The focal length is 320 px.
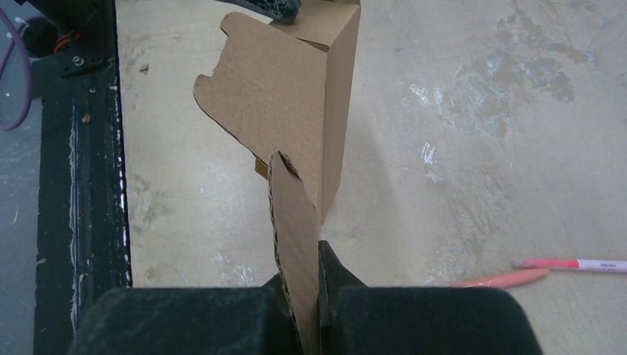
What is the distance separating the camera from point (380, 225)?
1.099ft

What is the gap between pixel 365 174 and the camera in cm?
35.3

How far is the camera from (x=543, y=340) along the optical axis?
11.20 inches

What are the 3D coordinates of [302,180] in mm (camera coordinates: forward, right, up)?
(106, -5, 1)

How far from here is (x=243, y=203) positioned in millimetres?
365

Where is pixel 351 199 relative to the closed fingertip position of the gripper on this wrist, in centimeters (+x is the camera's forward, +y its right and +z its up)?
(20.0, 3.6, 0.7)

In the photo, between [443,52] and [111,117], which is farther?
[111,117]

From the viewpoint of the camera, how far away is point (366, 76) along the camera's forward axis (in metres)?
0.39

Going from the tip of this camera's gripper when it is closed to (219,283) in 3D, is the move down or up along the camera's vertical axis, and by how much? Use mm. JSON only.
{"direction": "down", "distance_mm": 83}

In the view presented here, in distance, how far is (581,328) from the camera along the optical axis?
0.28m

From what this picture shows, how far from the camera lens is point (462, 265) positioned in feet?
1.02

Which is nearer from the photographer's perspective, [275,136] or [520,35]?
[275,136]

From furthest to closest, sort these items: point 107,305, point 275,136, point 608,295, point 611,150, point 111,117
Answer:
point 111,117 > point 611,150 > point 608,295 > point 275,136 > point 107,305

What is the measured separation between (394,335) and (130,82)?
513mm

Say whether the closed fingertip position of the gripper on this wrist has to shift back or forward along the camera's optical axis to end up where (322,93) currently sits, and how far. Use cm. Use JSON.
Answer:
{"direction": "back", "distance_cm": 1.9}

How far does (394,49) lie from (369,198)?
19.1cm

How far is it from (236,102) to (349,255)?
0.26m

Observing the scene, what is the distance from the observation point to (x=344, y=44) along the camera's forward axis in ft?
0.57

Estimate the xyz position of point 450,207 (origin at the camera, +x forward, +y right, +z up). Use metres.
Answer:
(0.330, 0.135, -0.026)

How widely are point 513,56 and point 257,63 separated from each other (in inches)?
14.40

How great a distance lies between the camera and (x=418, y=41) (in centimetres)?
39.0

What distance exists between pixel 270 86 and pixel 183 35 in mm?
417

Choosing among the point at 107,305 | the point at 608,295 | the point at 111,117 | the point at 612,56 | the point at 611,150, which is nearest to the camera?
the point at 107,305

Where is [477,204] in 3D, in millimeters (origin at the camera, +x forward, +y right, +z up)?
(326, 161, -23)

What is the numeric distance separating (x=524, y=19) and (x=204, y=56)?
15.96 inches

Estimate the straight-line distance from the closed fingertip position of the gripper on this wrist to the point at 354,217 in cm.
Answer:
19.8
